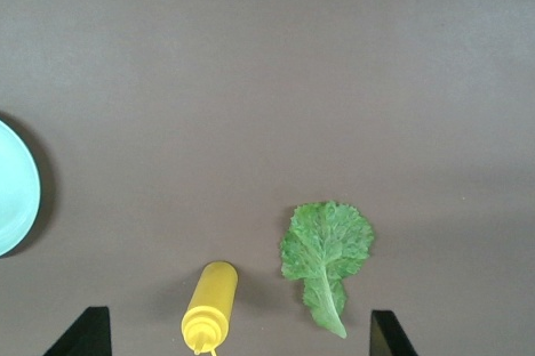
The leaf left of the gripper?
No

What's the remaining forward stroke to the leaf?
Projected onto the approach axis, the distance from the fingertips to the leaf comes to 0.379 meters.

